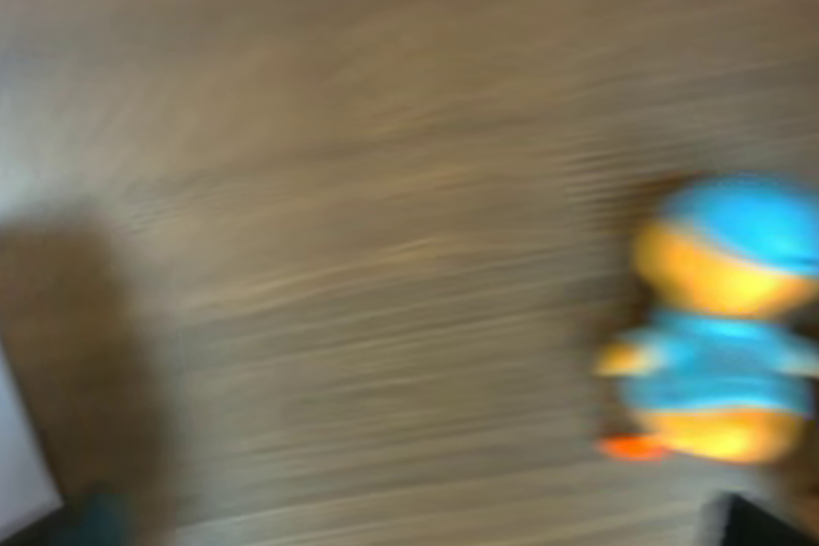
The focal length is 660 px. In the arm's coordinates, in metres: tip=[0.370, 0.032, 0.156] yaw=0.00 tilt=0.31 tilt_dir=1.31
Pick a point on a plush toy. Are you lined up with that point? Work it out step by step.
Plush toy: at (743, 247)
Going straight down, the gripper lands at: (396, 308)
Error right in the picture ≈ 0.113 m
Error up in the picture ≈ 0.028 m
Picture right, in the arm's axes = (cos(yaw), sin(yaw)) = (cos(0.00), sin(0.00)) = (1.000, 0.000)
Picture up, in the arm's axes = (-sin(yaw), cos(yaw)) = (0.000, 1.000)
Move = error right · picture right + error up · picture up = 0.113 · (1.000, 0.000) + 0.028 · (0.000, 1.000) = (0.113, 0.028) m
Goal = tip + move = (0.370, 0.032) + (0.113, 0.028) = (0.483, 0.060) m
Length of the move = √(0.113² + 0.028²) = 0.116 m
Lined up (within 0.02 m)? 0.116 ≥ 0.02, so no
